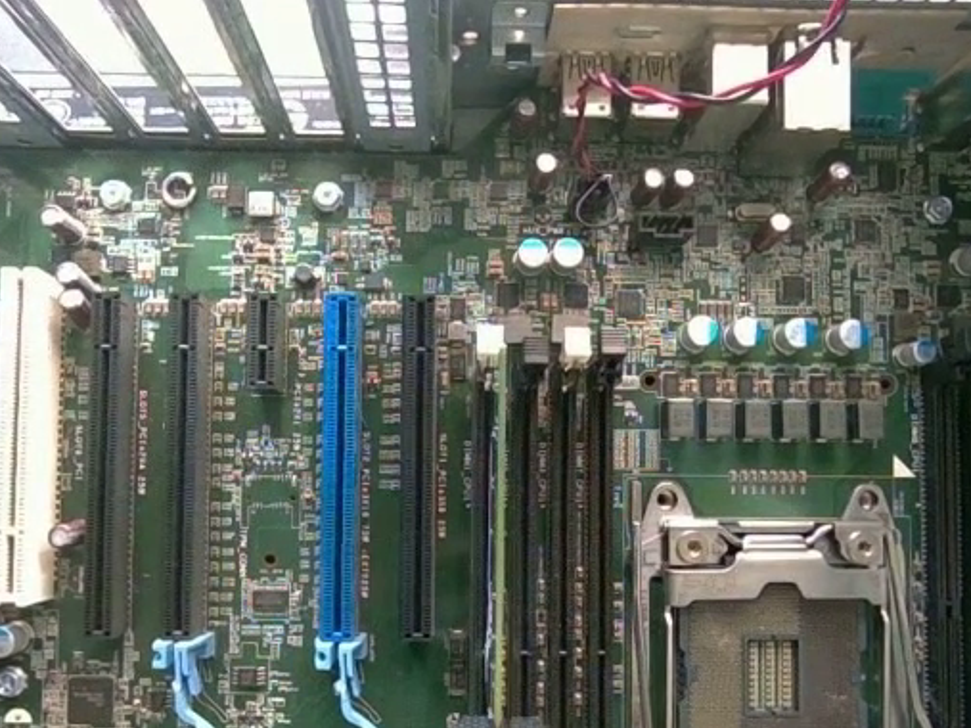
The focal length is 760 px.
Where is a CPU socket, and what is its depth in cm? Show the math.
Location: (772, 663)
Endpoints: (634, 673), (916, 673)
Apparent size = 916 - 634 = 282 px
Physical size: about 7.8 cm
Depth = focal length * physical size / apparent size = 760 * 7.8 / 282 = 21.0 cm
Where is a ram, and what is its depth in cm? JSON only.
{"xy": [504, 569], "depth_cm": 20.4}
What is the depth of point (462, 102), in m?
0.21
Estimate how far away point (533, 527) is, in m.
0.20
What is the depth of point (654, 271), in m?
0.21
